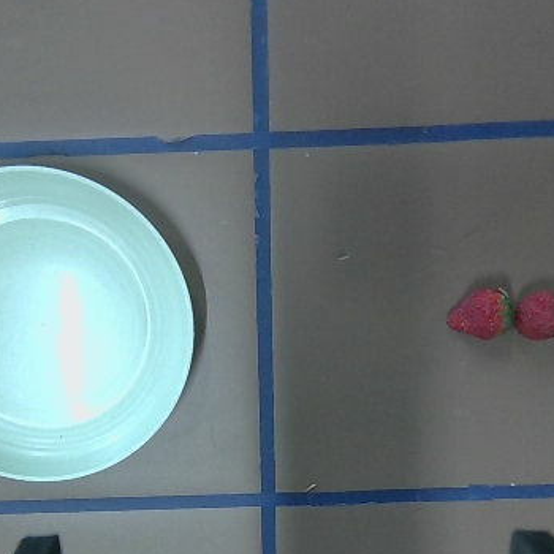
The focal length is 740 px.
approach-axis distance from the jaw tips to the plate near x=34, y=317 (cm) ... 32
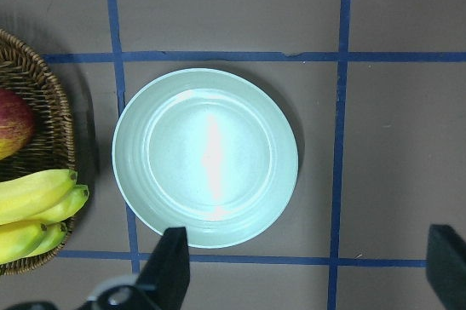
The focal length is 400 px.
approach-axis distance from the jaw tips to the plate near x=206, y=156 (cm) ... 28
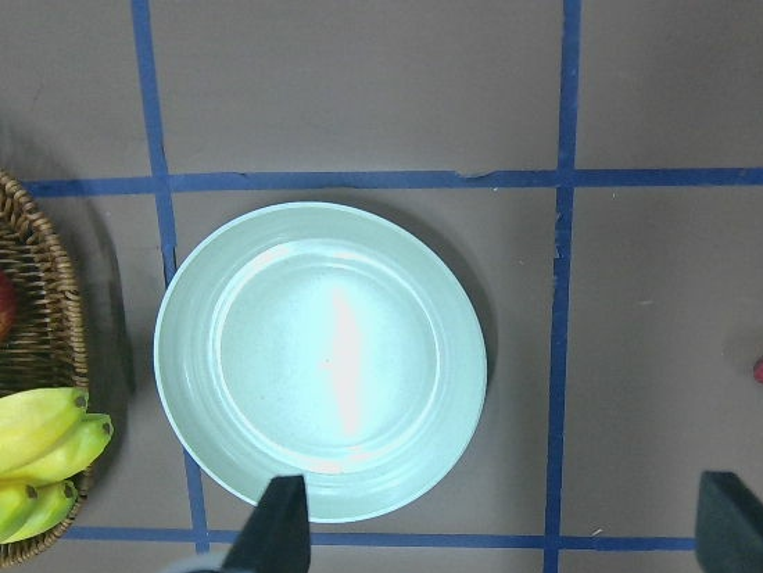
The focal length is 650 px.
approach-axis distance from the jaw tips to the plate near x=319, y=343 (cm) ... 24
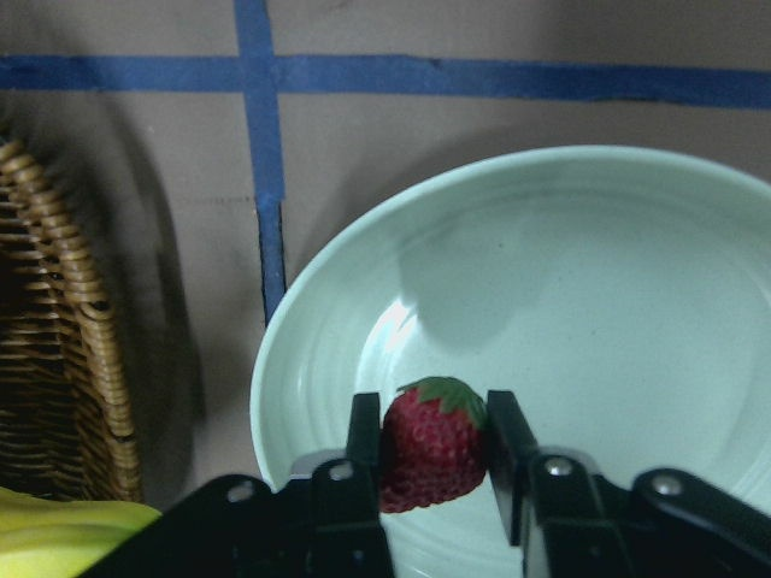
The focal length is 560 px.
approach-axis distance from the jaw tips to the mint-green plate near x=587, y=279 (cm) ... 2
